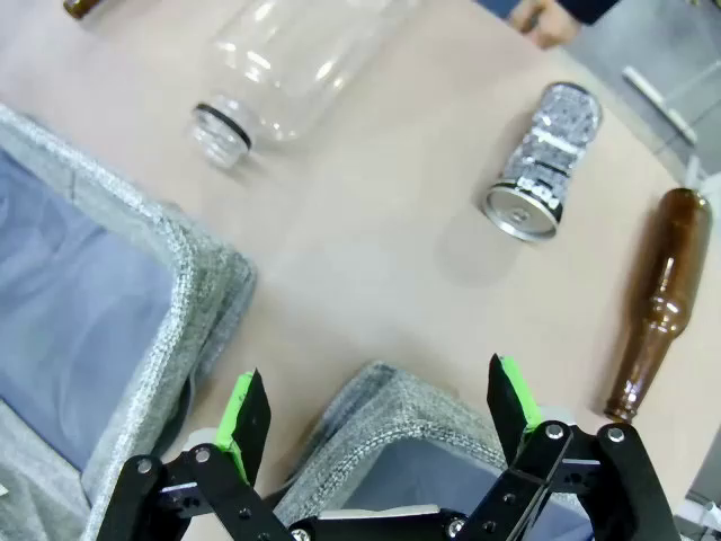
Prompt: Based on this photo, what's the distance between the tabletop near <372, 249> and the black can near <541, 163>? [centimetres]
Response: Just about 11.9 cm.

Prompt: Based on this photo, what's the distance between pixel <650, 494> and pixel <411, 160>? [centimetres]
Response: Just about 23.6 cm.

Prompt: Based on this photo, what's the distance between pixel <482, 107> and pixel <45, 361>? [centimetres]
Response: Just about 35.7 cm.

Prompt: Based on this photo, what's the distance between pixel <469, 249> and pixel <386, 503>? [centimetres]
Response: Just about 17.3 cm.

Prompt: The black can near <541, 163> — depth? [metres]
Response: Roughly 0.229 m.

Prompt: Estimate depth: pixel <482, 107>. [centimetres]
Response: Roughly 27.4 cm.

